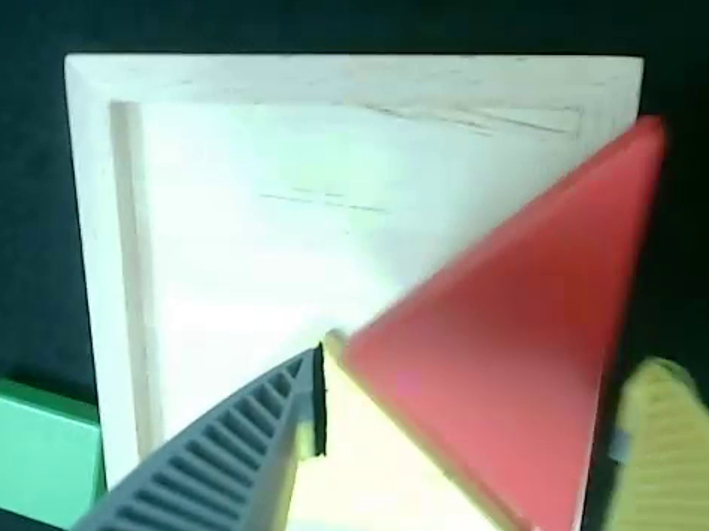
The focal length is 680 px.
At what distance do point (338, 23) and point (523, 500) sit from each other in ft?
0.344

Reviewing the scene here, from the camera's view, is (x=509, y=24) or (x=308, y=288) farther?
(x=308, y=288)

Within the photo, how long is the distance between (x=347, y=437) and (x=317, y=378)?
0.160ft

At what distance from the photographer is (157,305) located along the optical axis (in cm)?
16.7

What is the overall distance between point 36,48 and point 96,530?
0.377ft

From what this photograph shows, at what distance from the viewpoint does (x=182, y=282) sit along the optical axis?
0.533 feet

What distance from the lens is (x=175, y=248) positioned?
0.527ft

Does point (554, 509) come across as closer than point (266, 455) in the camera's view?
No

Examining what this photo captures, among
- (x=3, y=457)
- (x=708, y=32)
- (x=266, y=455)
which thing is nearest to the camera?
(x=266, y=455)

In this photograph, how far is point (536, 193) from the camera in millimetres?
140

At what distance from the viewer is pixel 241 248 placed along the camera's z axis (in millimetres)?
157

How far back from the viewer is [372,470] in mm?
167

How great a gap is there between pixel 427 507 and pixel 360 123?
9.4 cm

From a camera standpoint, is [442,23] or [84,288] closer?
[442,23]

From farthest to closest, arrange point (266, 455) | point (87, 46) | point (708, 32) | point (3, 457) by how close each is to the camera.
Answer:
point (3, 457) > point (87, 46) > point (708, 32) > point (266, 455)

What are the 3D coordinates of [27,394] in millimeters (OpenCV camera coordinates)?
(-85, 33, 177)

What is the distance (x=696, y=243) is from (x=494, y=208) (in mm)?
41

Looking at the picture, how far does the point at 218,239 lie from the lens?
15.8 cm

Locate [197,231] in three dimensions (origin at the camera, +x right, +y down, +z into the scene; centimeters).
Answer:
(-3.6, -0.8, 15.8)

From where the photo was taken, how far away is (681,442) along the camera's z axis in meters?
0.103

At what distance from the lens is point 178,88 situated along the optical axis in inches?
5.84

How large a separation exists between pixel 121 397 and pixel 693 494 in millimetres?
132

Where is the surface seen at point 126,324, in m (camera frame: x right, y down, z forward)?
(-0.056, 0.015, 0.168)
